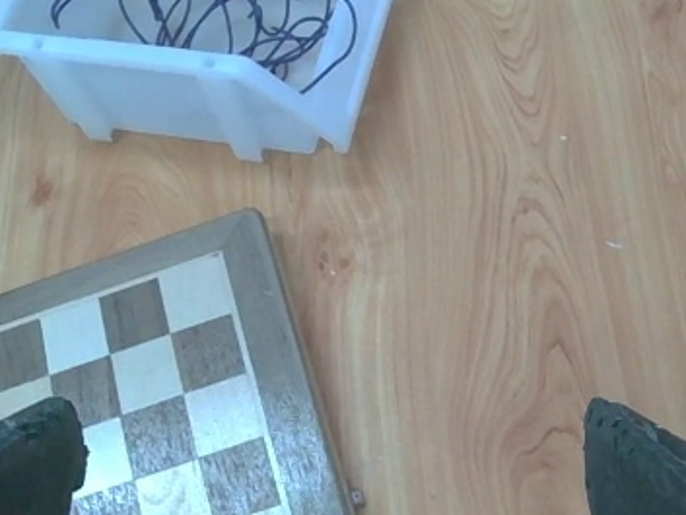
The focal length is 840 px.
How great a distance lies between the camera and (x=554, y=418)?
14.30 inches

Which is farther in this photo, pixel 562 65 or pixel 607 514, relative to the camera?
pixel 562 65

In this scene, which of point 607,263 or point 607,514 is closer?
point 607,514

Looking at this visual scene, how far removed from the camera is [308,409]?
0.359 metres

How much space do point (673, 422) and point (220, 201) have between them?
0.247 metres

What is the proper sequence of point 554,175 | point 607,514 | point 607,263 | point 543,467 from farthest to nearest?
point 554,175 → point 607,263 → point 543,467 → point 607,514

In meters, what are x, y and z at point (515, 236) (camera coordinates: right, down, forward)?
(0.084, -0.010, 0.406)

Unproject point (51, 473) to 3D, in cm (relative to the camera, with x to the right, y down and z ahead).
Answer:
(-4.7, 3.5, 13.3)

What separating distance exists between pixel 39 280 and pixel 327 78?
0.171 metres

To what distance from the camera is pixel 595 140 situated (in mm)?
422

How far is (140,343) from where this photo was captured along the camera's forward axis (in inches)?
15.20

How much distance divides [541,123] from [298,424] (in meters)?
0.200

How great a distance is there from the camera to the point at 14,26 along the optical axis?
421 mm

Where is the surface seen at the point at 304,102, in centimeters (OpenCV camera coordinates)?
(-1.8, -7.2, 39.7)

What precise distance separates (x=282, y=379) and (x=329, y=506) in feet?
0.197

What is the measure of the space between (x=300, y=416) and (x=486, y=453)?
0.275 feet

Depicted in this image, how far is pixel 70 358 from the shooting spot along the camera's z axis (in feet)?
1.274

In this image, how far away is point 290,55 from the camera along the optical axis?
46.2 centimetres

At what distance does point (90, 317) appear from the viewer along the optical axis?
396 mm

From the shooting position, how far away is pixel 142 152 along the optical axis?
46.6 cm

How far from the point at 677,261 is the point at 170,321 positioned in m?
0.238

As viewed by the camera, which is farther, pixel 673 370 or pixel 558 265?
pixel 558 265

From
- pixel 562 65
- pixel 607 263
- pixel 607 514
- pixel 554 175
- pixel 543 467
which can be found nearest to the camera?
pixel 607 514
